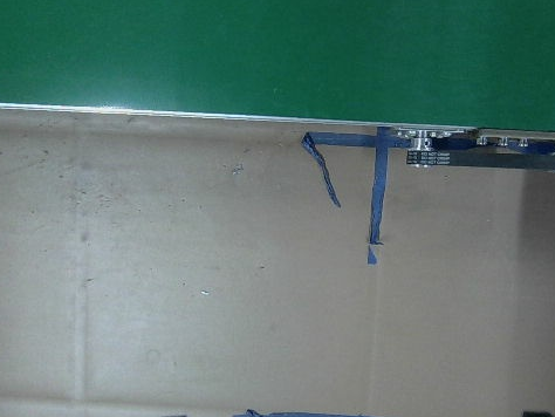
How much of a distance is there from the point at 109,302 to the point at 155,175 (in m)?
0.116

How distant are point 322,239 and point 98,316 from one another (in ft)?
0.665

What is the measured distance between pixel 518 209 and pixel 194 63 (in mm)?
278

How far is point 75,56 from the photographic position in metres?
0.390

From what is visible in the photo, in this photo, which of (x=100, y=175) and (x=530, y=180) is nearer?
(x=530, y=180)

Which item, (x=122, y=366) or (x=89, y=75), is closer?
(x=89, y=75)

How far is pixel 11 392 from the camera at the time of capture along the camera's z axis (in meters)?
0.484

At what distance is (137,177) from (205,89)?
0.118m

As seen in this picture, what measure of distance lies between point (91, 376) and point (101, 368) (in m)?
0.011

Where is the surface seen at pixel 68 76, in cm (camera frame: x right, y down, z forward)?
(-14.4, -9.1, 39.1)

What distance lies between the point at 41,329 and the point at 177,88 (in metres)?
0.248

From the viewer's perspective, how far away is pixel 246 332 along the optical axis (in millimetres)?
463

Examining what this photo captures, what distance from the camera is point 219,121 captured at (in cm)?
45.4

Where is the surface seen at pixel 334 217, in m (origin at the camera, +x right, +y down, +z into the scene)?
(0.047, 0.007, 0.451)

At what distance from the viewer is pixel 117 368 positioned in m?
0.474

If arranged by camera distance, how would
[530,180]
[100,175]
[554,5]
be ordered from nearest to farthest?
[554,5], [530,180], [100,175]

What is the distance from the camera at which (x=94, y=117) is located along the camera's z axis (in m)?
0.463

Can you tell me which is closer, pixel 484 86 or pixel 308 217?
pixel 484 86

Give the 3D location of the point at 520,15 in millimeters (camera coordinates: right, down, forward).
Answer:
(163, -130, 362)

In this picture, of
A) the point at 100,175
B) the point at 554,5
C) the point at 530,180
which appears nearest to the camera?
the point at 554,5

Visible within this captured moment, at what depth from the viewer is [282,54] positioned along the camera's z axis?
1.240 feet

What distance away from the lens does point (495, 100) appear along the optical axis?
36.6 cm

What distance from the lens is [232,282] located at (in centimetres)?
46.2
